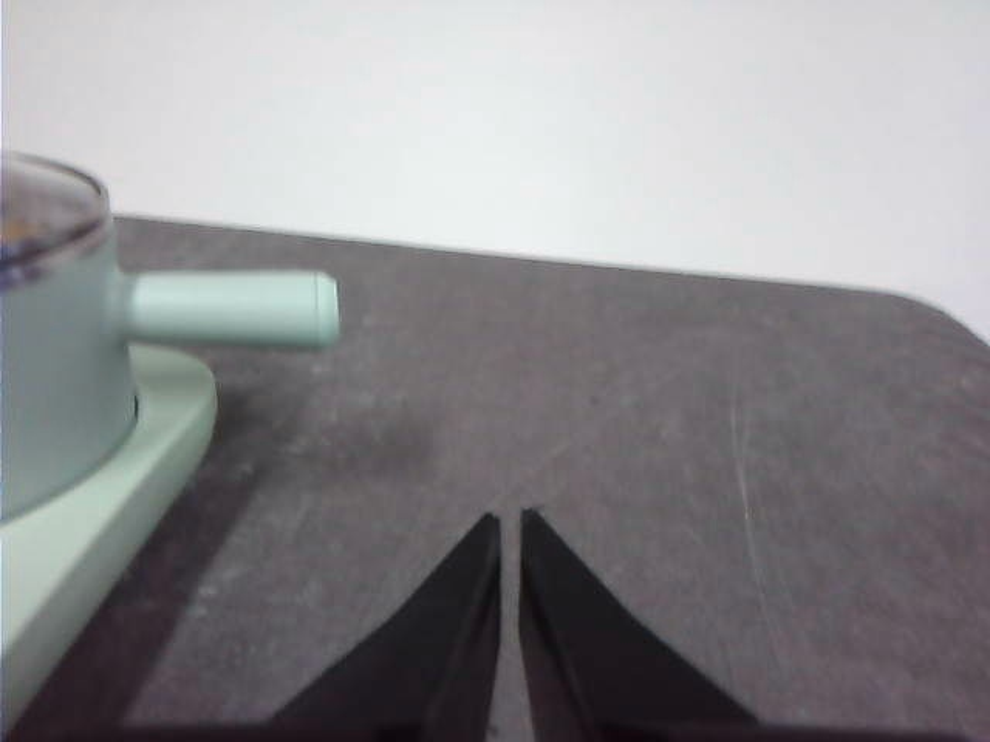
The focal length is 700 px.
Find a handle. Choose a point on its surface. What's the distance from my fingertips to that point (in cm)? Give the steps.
Where the fingertips would meet: pixel (513, 536), depth ~ 12.3 cm
Handle: pixel (252, 308), depth ~ 27.2 cm
Forward = object depth - fingertip depth = 27.2 - 12.3 = 14.9 cm
Right of the fingertips ~ -10.0 cm
Down from the fingertips ~ -5.3 cm
Total distance = sqrt(forward**2 + right**2 + down**2) = sqrt(14.9**2 + (-10.0)**2 + (-5.3)**2) = 18.7 cm
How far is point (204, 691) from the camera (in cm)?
25.0
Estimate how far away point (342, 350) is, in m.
0.496
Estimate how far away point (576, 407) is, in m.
0.457
